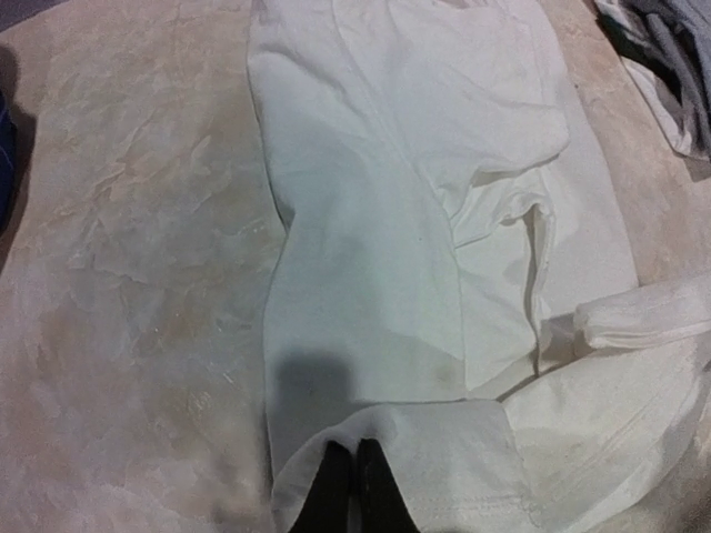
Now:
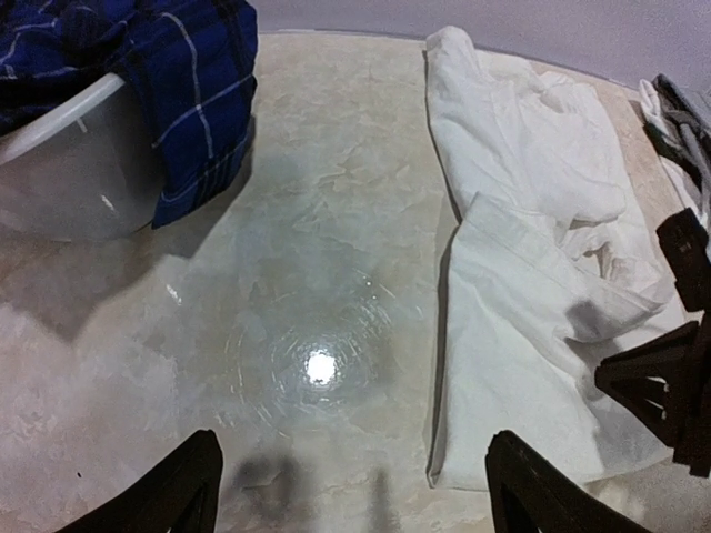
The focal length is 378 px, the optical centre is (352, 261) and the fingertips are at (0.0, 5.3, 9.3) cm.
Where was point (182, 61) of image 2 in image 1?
out of view
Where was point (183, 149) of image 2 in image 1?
out of view
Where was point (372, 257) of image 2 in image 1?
[157, 289]
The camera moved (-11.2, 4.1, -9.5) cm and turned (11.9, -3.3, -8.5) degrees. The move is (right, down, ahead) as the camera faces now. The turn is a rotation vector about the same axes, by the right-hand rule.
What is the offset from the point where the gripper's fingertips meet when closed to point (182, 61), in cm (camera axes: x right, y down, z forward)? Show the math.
Match in image 1: out of view, so can't triangulate
Estimated depth ≈ 16.2 cm
Right of the camera ≈ -8.7 cm
Down from the camera ≈ -10.2 cm
Offset = (right, down, depth) - fingertips = (-8.7, -10.2, 16.2) - (0.0, 5.3, 9.3) = (-8.7, -15.5, 6.9) cm
Is that point where the fingertips would close? no
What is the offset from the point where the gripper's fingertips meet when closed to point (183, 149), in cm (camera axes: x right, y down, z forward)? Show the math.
Match in image 1: out of view, so can't triangulate
Estimated depth ≈ 19.0 cm
Right of the camera ≈ -9.4 cm
Down from the camera ≈ -6.2 cm
Offset = (right, down, depth) - fingertips = (-9.4, -6.2, 19.0) - (0.0, 5.3, 9.3) = (-9.4, -11.5, 9.7) cm
Is that point where the fingertips would close? no
